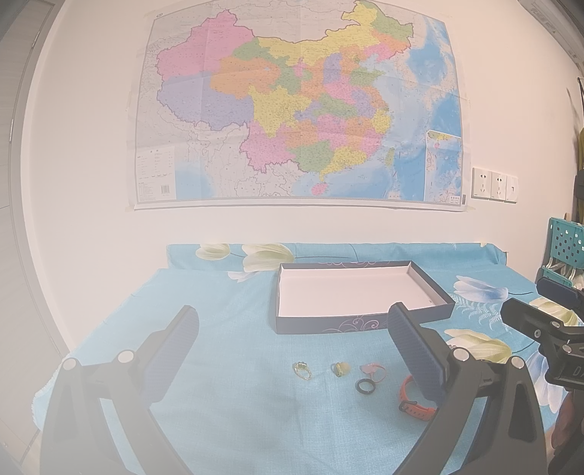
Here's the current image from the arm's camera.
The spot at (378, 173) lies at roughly 52.0 cm from the camera.
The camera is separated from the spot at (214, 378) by 22.6 cm.
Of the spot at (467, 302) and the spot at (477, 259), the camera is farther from the spot at (477, 259).
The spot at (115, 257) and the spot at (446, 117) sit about 105.5 cm from each other.
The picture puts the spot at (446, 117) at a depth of 46.9 cm.
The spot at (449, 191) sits 52.5 cm from the camera.
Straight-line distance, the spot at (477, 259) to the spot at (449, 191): 23.3 cm.
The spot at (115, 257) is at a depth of 59.0 cm.
